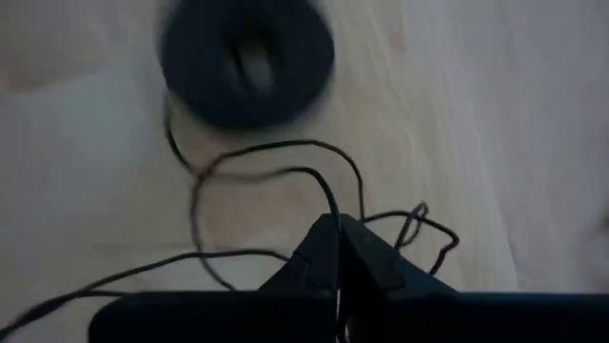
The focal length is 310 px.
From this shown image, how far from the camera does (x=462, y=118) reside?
18.9cm

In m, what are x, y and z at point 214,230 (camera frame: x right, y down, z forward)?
(-0.045, 0.028, 0.152)

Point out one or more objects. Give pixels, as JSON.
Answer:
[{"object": "cord", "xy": [275, 174]}]

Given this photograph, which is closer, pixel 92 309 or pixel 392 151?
pixel 92 309

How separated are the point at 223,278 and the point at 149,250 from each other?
0.124 ft

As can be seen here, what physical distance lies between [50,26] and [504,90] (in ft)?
0.795

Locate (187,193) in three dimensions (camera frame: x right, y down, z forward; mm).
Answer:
(-56, 10, 146)

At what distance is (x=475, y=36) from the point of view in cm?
18.5

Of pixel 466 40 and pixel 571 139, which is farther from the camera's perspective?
pixel 571 139

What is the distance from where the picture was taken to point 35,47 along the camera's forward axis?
0.123 m

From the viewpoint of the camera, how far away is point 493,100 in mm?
194

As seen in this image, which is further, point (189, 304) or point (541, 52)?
point (541, 52)

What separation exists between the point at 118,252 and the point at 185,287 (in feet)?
0.114

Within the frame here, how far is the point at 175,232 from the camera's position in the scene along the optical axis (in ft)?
0.481

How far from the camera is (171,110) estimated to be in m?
0.140

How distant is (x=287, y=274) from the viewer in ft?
0.206

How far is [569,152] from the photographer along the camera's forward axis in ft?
0.724

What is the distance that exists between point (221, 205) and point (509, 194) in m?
0.188
